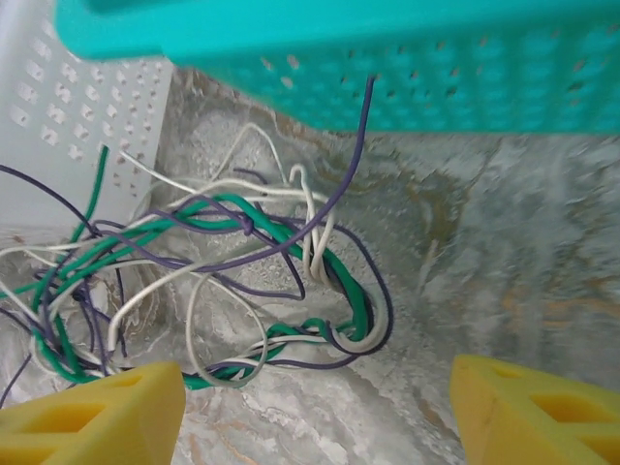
**Sideways and up-down adjustment to point the claw at the teal basket near column 340, row 44? Round it.**
right by 0 inches, then up by 3 inches

**Range to the teal basket near column 340, row 44? Round it.**
around 3 inches

